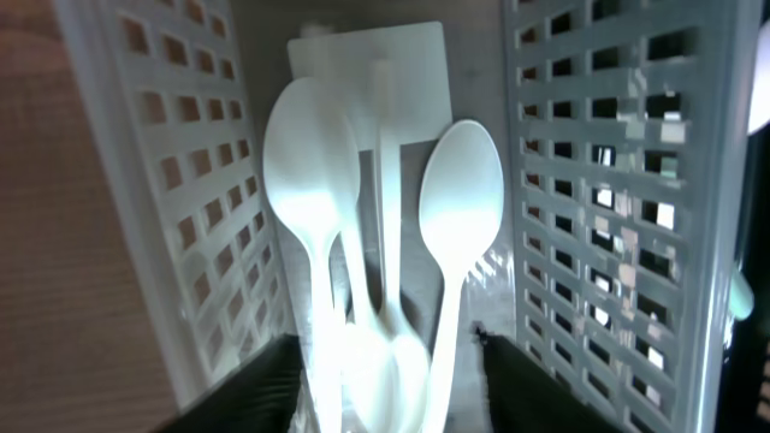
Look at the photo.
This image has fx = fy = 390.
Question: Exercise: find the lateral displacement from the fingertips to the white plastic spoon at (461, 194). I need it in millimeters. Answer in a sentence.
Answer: In the left-right direction, the white plastic spoon at (461, 194) is displaced from the claw by 32 mm to the right.

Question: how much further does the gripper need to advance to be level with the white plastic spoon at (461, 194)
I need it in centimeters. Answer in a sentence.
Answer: The fingertips would draw even with the white plastic spoon at (461, 194) after a forward move of 8.4 cm.

